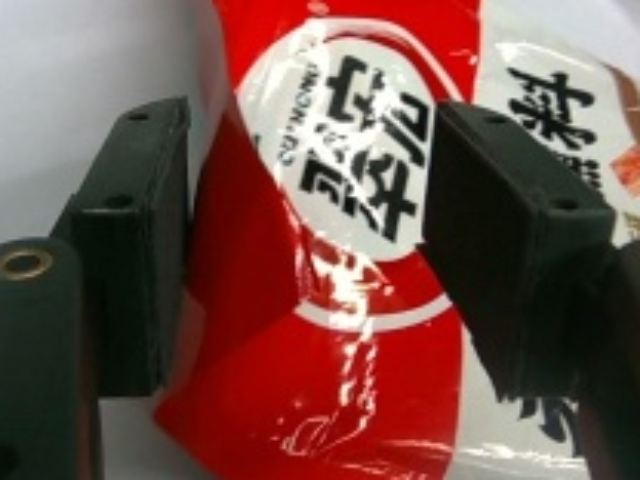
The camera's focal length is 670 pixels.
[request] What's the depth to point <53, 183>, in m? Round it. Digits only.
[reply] 0.13
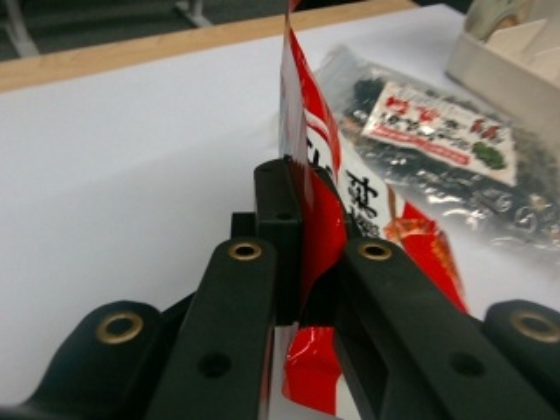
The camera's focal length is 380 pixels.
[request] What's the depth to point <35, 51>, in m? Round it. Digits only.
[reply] 1.36
